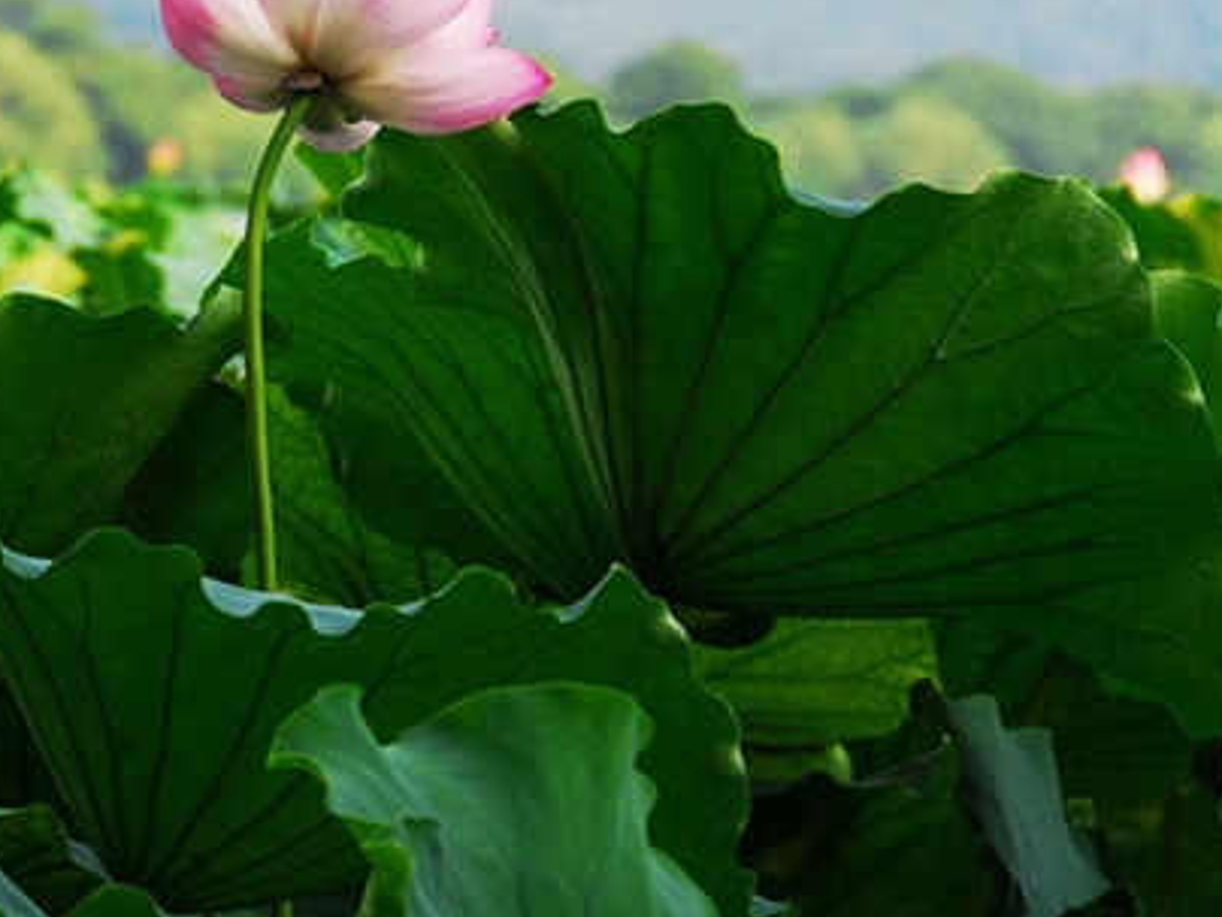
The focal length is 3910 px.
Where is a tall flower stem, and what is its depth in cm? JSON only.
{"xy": [258, 337], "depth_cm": 190.9}
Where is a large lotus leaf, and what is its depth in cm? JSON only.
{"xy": [237, 673], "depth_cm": 179.3}
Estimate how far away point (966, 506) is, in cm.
197.2
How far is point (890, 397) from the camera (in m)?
1.966
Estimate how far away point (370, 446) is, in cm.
220.6
